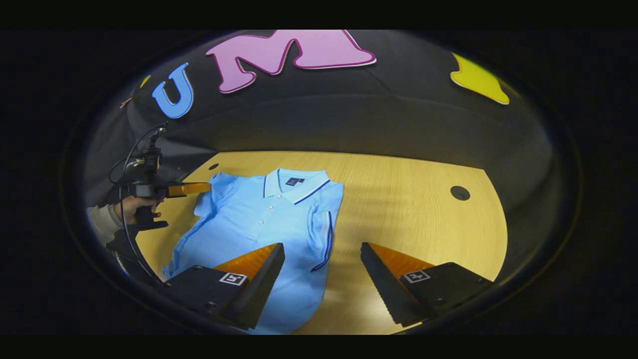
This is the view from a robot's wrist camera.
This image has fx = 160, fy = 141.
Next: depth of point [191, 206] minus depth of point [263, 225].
That's about 8.5 cm.
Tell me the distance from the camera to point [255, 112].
The depth is 38.0 cm.
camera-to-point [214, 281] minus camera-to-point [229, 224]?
Around -26.4 cm, I think.
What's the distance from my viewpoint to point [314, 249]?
Roughly 24.9 cm from the viewpoint.
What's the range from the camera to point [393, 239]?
Roughly 24.6 cm from the viewpoint.
